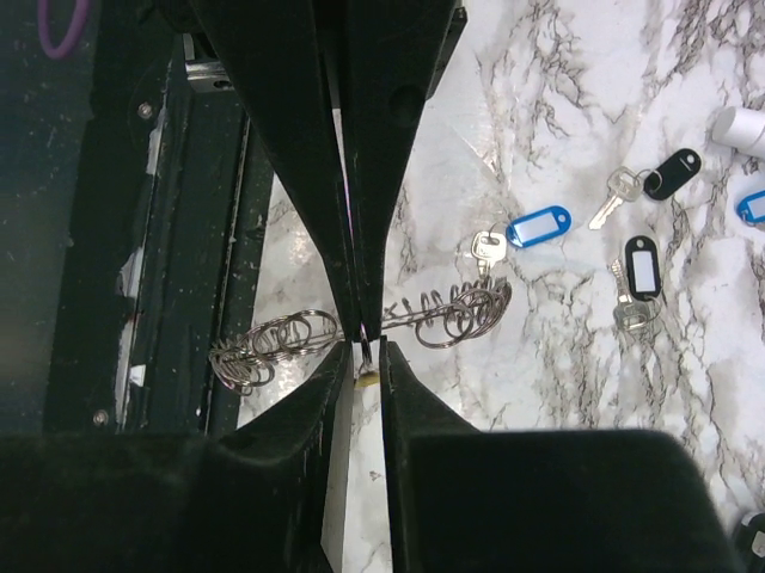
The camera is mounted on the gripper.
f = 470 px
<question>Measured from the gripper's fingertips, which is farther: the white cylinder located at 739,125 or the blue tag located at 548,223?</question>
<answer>white cylinder</answer>
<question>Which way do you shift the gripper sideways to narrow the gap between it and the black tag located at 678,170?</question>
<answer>right</answer>
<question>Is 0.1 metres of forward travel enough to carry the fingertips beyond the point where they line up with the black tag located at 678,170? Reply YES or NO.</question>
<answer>NO.</answer>
